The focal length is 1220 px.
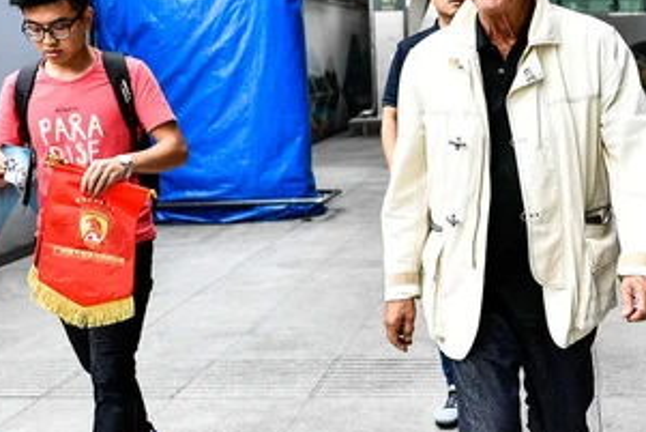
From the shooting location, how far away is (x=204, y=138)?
11282 mm

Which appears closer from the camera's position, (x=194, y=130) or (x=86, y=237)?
(x=86, y=237)

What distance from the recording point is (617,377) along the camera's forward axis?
563 cm

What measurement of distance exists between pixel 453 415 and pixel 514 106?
2.35 metres

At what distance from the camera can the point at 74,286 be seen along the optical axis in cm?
389

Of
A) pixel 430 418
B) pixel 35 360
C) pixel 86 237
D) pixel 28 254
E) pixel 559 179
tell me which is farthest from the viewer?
pixel 28 254

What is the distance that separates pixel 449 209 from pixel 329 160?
48.4 ft

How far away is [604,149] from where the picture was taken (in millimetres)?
3013

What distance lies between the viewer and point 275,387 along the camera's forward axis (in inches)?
228

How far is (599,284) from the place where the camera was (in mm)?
3025

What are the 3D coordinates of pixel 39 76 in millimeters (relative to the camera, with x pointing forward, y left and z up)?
(4079, 921, 452)

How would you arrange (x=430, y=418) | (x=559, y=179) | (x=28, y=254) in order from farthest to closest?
(x=28, y=254)
(x=430, y=418)
(x=559, y=179)

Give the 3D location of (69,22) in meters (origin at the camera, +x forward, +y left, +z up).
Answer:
(3.88, 0.78, 0.60)

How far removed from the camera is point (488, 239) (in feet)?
9.78

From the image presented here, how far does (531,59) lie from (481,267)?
1.68ft

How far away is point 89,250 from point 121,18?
24.7 feet

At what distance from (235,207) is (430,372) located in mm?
5687

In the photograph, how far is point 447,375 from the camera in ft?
16.1

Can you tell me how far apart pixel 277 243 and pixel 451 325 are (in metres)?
7.17

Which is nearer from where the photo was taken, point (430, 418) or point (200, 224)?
point (430, 418)

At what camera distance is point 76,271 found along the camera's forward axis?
3.88m

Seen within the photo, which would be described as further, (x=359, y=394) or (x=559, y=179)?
(x=359, y=394)

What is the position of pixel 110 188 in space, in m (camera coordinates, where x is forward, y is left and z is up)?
(3.86, 0.66, 0.08)
